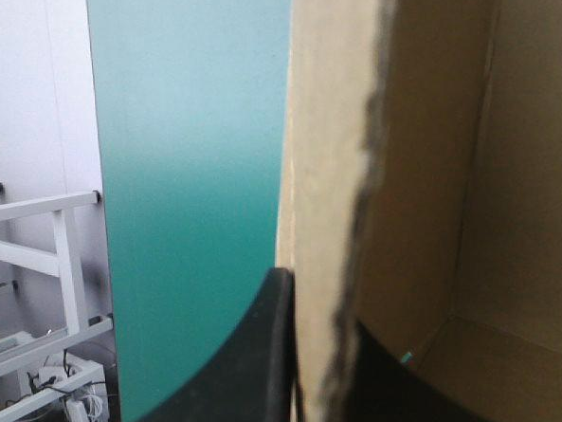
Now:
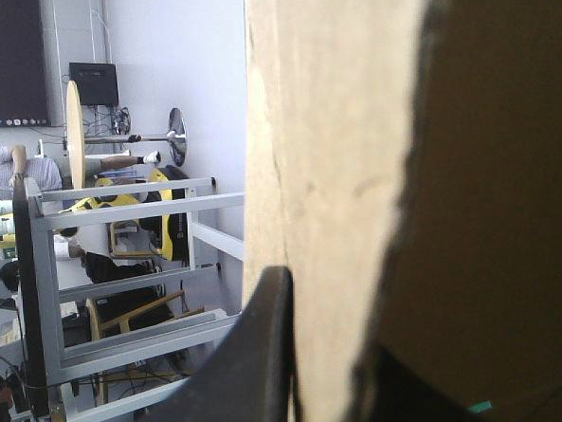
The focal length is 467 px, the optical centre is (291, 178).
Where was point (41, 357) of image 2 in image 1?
out of view
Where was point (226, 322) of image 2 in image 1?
[67, 333]
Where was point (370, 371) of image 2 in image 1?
on the gripper
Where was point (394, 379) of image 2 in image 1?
on the gripper
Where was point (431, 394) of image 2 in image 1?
on the gripper
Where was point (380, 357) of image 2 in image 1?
on the gripper
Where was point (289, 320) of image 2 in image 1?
on the gripper
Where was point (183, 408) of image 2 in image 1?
on the gripper
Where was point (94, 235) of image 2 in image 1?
out of view
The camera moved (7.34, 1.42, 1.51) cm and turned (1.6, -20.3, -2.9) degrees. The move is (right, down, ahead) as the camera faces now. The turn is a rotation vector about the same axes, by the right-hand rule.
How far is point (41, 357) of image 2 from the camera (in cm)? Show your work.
Same point in image 1: out of view, so can't triangulate
Depth ~ 199.2 cm
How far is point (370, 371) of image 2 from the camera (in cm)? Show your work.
Same point in image 1: it moves with the camera, so can't triangulate
Depth ~ 7.1 cm
